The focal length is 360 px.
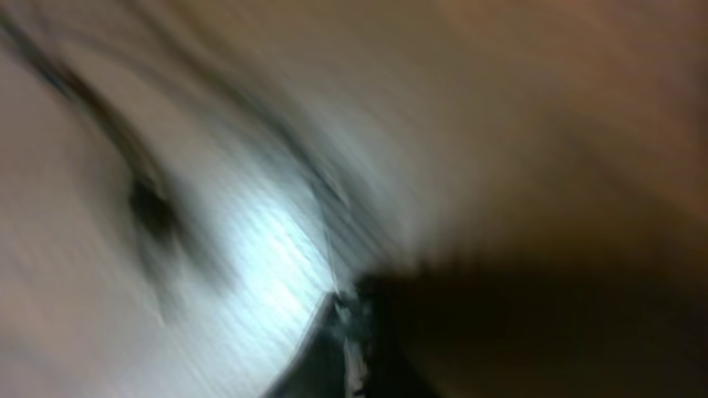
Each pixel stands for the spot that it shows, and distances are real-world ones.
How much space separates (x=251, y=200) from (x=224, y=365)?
0.06m

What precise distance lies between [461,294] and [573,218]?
30 millimetres

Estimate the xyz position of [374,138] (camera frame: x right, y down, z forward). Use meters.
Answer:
(0.006, -0.014, 0.088)

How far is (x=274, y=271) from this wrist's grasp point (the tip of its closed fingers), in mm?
27

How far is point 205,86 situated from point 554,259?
0.10 meters

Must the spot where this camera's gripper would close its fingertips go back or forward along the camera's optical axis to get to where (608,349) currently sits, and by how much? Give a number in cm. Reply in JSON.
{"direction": "back", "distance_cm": 1.8}

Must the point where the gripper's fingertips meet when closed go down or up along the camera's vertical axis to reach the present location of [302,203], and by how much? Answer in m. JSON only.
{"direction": "up", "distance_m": 0.033}

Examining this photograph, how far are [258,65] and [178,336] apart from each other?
92 millimetres

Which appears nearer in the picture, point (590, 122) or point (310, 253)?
point (590, 122)

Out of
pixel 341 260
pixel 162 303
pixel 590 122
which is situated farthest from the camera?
pixel 162 303

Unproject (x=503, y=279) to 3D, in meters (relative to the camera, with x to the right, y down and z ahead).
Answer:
(0.035, 0.019, 0.082)

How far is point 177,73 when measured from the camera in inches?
4.16

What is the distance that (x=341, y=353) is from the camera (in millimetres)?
63

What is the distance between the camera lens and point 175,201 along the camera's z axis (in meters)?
0.11

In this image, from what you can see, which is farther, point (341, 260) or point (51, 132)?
point (51, 132)

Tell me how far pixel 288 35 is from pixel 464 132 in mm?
51

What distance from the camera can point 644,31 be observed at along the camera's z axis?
68 mm

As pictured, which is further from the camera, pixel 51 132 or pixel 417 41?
pixel 51 132

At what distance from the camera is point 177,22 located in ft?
0.34

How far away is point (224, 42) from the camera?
99mm

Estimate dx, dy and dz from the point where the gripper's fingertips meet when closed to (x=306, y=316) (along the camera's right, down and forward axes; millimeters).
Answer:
(-12, -1, 7)

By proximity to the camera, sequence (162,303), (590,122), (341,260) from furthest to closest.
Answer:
(162,303) > (341,260) > (590,122)

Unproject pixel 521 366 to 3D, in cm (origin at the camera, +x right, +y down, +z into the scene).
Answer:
(4.0, 3.9, 8.3)

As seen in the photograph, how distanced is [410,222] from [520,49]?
0.04 meters

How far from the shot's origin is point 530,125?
0.08 metres

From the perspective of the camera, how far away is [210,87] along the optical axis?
0.10m

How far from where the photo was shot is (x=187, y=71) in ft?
0.34
